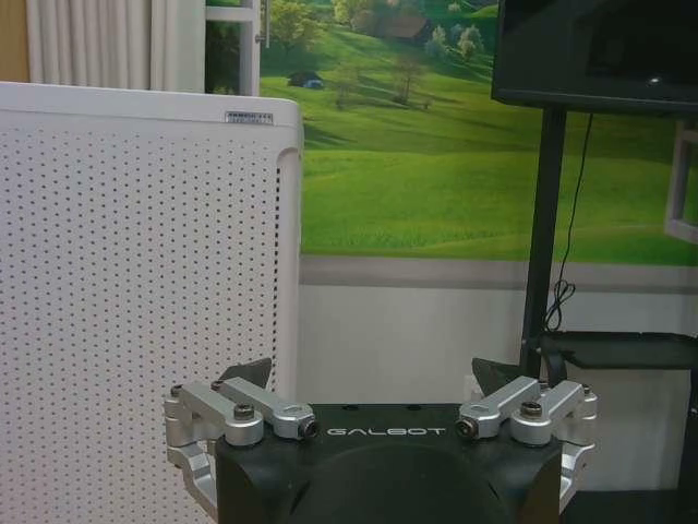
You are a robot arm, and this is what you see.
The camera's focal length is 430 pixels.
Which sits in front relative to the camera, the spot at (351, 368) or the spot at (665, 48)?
spot at (665, 48)
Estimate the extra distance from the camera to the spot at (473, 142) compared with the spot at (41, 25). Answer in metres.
0.24
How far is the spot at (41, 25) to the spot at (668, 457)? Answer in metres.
2.06
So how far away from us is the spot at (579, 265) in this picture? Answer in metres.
1.24
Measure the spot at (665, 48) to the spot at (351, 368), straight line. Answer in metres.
1.07
